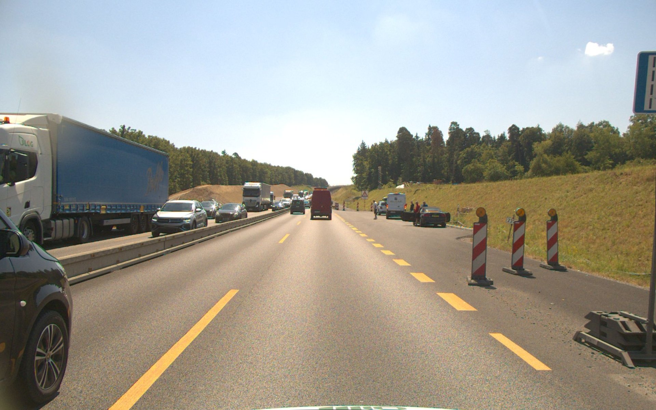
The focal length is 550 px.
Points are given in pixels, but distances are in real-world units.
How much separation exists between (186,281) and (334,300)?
346 cm

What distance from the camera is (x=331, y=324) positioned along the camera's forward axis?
23.1ft

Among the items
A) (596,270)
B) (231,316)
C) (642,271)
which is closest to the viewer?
(231,316)

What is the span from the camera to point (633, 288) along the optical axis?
10.7 meters

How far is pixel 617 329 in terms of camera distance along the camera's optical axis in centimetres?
580

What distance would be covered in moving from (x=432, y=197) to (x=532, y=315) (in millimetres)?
61027

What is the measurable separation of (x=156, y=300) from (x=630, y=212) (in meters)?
18.7

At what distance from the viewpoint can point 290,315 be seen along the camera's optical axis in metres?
7.59

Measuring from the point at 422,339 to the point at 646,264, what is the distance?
12.4m

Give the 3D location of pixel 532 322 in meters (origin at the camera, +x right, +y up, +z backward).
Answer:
(2.64, -1.53, -7.34)

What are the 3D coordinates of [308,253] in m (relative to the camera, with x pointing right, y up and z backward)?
(-0.78, -1.52, -16.94)

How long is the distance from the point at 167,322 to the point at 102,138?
16.1m

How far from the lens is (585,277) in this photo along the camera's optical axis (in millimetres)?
12218

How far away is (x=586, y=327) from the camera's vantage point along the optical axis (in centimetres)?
688

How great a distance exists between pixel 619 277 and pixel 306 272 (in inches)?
297

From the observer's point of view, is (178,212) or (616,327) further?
(178,212)

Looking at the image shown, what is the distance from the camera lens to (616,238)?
62.5 feet

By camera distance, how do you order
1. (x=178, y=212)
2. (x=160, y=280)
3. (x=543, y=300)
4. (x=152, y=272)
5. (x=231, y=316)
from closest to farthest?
(x=231, y=316) → (x=543, y=300) → (x=160, y=280) → (x=152, y=272) → (x=178, y=212)

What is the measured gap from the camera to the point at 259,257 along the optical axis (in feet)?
51.1

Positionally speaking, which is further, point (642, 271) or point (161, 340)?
point (642, 271)

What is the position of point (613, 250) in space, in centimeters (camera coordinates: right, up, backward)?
(929, -154, -1833)

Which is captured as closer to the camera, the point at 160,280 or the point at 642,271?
the point at 160,280

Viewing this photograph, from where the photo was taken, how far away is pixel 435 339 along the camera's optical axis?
645cm
